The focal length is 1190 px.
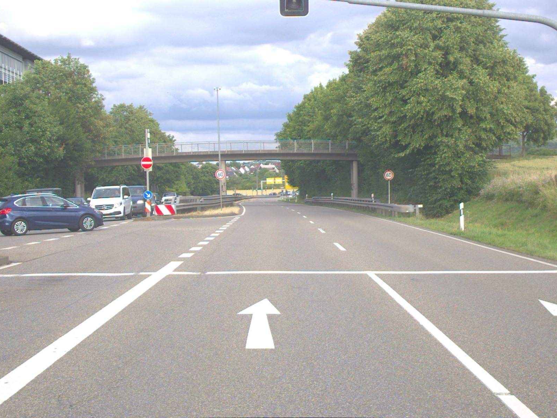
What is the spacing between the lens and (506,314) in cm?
1416

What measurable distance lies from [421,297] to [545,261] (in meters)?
8.63

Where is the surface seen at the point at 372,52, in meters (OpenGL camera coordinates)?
(5.46, 9.02, -69.06)

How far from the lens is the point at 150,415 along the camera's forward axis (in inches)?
312

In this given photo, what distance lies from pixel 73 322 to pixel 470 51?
53398 millimetres

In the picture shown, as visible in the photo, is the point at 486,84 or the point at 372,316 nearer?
the point at 372,316

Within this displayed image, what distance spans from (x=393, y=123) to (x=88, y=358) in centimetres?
5345

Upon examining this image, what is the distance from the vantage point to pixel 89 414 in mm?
8005

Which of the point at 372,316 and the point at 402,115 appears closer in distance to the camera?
the point at 372,316

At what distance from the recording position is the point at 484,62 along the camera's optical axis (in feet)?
217

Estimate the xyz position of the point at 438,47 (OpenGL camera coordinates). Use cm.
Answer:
(844, 843, -6283)

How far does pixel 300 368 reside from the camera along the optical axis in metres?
9.86

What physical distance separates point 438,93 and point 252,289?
46.0m

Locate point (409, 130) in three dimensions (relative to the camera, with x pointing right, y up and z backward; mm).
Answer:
(6996, 4145, -63549)

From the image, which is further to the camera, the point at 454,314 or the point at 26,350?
the point at 454,314

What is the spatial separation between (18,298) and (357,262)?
9.19 m

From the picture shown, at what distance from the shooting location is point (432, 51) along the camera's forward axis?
63083mm

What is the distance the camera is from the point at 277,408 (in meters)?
8.13

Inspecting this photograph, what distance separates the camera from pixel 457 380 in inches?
366

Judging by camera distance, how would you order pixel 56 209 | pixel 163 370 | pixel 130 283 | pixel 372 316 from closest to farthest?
pixel 163 370 < pixel 372 316 < pixel 130 283 < pixel 56 209

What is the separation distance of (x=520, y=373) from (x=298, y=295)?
7.10 metres

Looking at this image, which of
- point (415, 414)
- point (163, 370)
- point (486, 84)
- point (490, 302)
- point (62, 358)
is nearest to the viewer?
point (415, 414)

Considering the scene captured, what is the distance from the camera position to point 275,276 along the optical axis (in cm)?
1993
